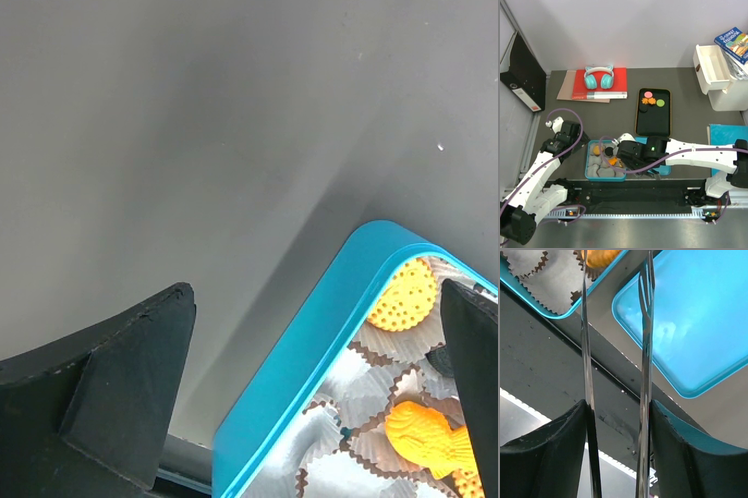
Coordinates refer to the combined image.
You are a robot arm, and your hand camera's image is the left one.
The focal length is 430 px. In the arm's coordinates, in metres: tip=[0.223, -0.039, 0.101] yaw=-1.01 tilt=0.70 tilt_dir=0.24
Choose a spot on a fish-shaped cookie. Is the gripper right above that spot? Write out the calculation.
Fish-shaped cookie: at (427, 433)
Going straight down, the gripper lands at: (276, 239)
Error right in the image ≈ 0.085 m
Error up in the image ≈ -0.121 m
Image right, in the arm's axes = (cos(yaw), sin(yaw)) = (cos(-1.01), sin(-1.01)) = (0.532, -0.847)
Image up, in the arm's axes = (-sin(yaw), cos(yaw)) = (0.847, 0.532)
Move = error right × image right + error up × image up = 0.085 × (0.532, -0.847) + (-0.121) × (0.847, 0.532) = (-0.057, -0.136) m
New position = tip + move = (0.223, -0.039) + (-0.057, -0.136) = (0.166, -0.175) m
Length of the move = √((-0.057)² + (-0.136)²) = 0.147 m
Lined up (within 0.02 m)? 0.147 ≥ 0.02, so no
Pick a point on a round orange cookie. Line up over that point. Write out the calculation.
Round orange cookie: at (403, 296)
Going straight down, the gripper lands at: (276, 239)
Error right in the image ≈ 0.070 m
Error up in the image ≈ -0.035 m
Image right, in the arm's axes = (cos(yaw), sin(yaw)) = (cos(-1.01), sin(-1.01)) = (0.532, -0.847)
Image up, in the arm's axes = (-sin(yaw), cos(yaw)) = (0.847, 0.532)
Move = error right × image right + error up × image up = 0.070 × (0.532, -0.847) + (-0.035) × (0.847, 0.532) = (0.008, -0.078) m
New position = tip + move = (0.223, -0.039) + (0.008, -0.078) = (0.231, -0.117) m
Length of the move = √(0.008² + (-0.078)²) = 0.078 m
Lined up before moving (within 0.02 m)? 0.078 ≥ 0.02, so no
